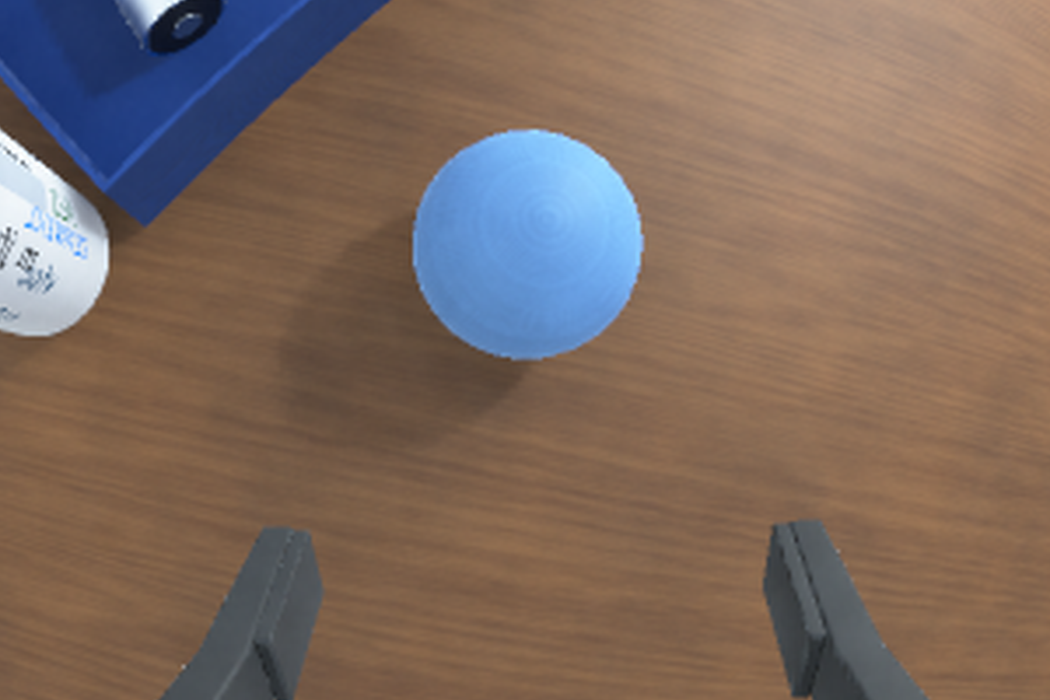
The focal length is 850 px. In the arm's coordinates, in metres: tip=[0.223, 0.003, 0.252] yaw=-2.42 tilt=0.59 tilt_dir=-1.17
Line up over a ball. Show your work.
Ball: at (526, 243)
Spot straight below the gripper: (447, 477)
Error right in the picture ≈ 0.017 m
Error up in the picture ≈ 0.066 m
Picture right, in the arm's axes = (cos(yaw), sin(yaw)) = (cos(-2.42), sin(-2.42)) = (-0.751, -0.661)
Picture up, in the arm's axes = (-sin(yaw), cos(yaw)) = (0.661, -0.751)
Move = error right · picture right + error up · picture up = 0.017 · (-0.751, -0.661) + 0.066 · (0.661, -0.751) = (0.031, -0.061) m
Target = tip + move = (0.223, 0.003) + (0.031, -0.061) = (0.254, -0.058) m
Distance to move = √(0.031² + (-0.061)²) = 0.068 m
Lined up to begin with (within 0.02 m)? 0.068 ≥ 0.02, so no
